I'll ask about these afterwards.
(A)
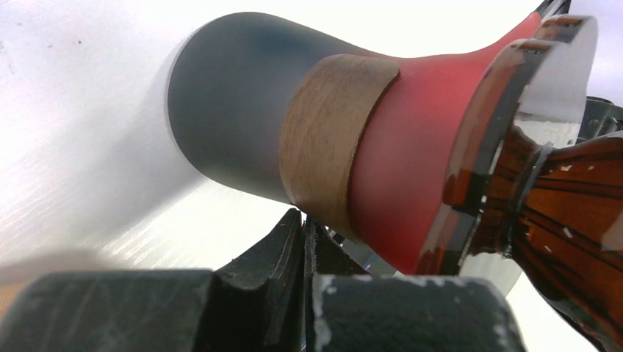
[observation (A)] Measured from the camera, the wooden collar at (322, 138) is 100 mm away.
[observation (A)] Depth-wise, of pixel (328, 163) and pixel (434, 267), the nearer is pixel (434, 267).
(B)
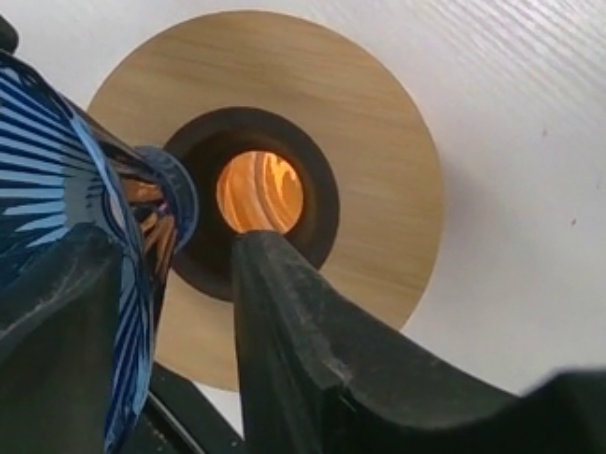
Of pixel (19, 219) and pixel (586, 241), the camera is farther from pixel (586, 241).
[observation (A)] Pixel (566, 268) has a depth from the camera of 74 mm.
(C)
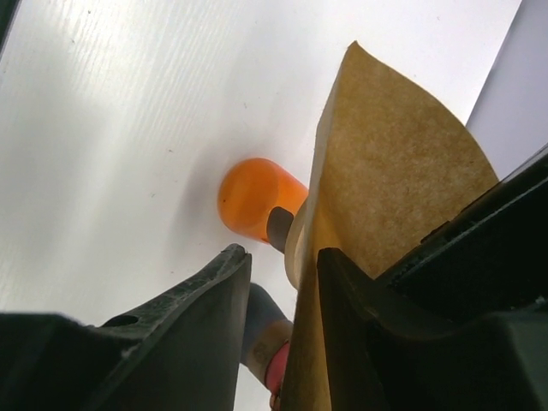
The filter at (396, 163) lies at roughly 118 mm from the camera.
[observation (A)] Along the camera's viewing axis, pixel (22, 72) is 111 mm out.
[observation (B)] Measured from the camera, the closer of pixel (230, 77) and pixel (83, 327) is pixel (83, 327).
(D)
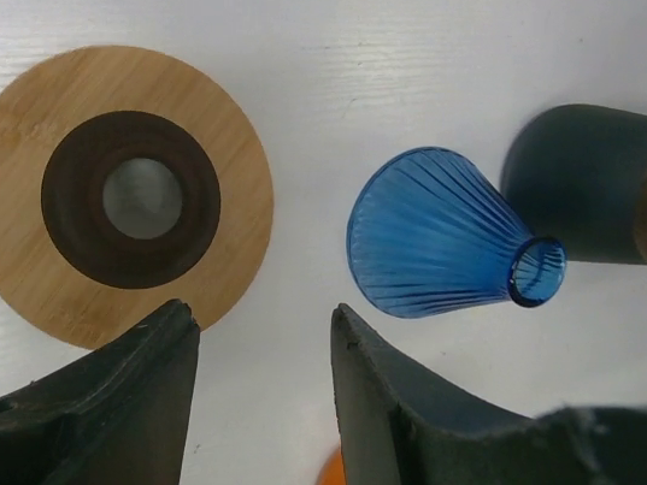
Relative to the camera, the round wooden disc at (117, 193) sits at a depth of 204 mm.
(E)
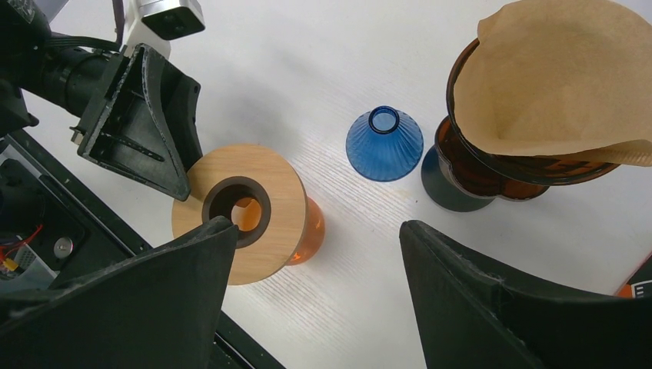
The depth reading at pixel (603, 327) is 47 mm.
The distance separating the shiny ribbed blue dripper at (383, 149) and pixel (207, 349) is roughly 283 mm.
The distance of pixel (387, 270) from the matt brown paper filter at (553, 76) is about 252 mm.
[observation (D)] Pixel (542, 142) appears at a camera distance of 293 mm.
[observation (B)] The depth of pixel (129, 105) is 252 mm.
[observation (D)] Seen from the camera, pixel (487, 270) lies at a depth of 231 mm.
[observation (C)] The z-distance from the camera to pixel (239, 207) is 387 mm.
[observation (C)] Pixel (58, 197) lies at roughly 299 mm from the camera.
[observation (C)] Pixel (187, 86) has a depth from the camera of 333 mm.
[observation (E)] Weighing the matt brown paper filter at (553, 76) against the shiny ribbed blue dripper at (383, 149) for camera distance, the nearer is the matt brown paper filter.
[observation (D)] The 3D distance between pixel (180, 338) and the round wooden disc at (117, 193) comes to 108 mm.
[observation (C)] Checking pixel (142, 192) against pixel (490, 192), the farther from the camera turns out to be pixel (142, 192).
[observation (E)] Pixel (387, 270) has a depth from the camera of 382 mm.
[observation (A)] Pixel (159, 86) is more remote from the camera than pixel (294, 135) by 36 mm.
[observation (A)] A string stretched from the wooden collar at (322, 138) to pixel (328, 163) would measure 8 mm.
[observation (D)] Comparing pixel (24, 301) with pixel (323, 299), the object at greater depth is pixel (323, 299).
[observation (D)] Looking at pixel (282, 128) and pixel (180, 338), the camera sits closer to pixel (180, 338).
